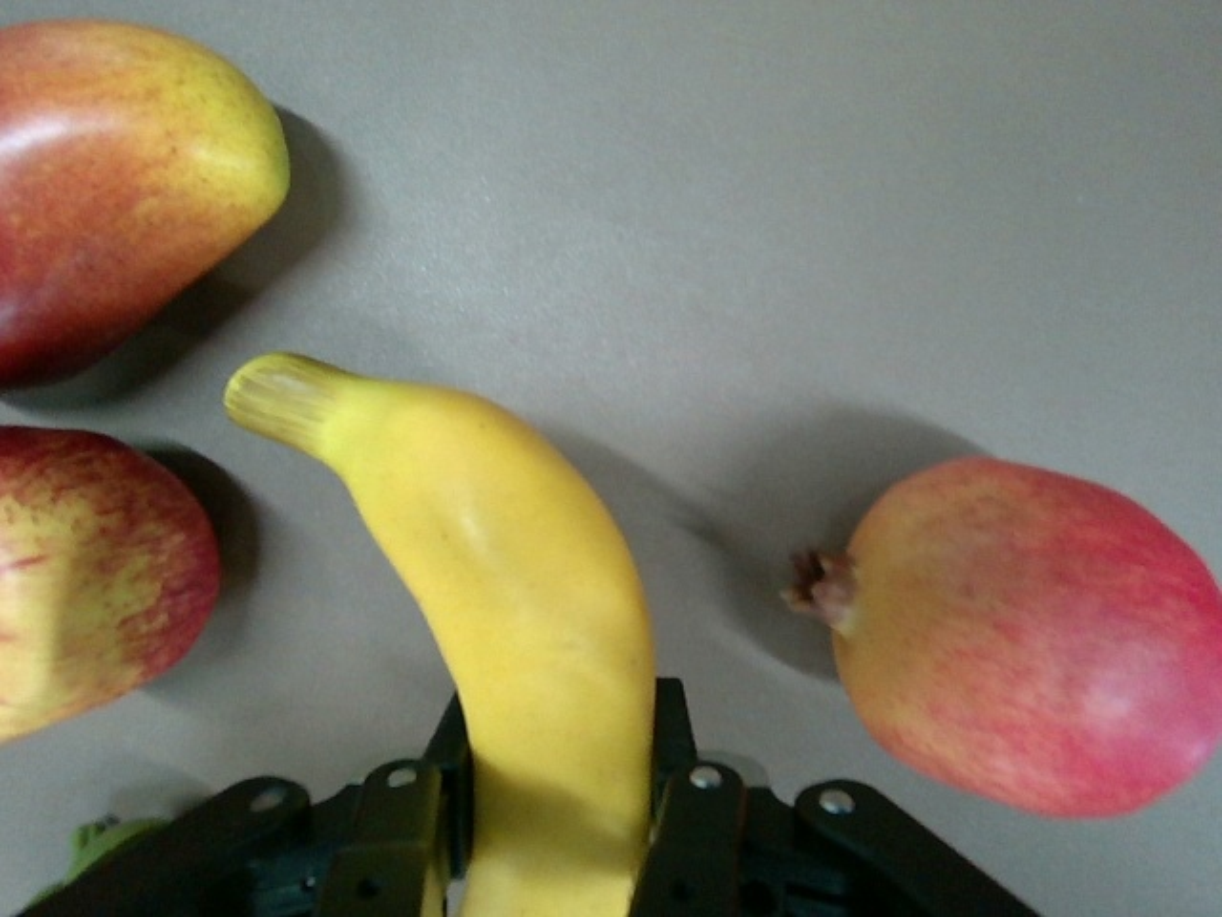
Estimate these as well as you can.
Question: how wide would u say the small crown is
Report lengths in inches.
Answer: roughly 0.6 inches

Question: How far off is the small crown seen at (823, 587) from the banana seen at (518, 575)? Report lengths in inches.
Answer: Looks like 2.8 inches.

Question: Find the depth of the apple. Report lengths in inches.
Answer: 6.0 inches or so.

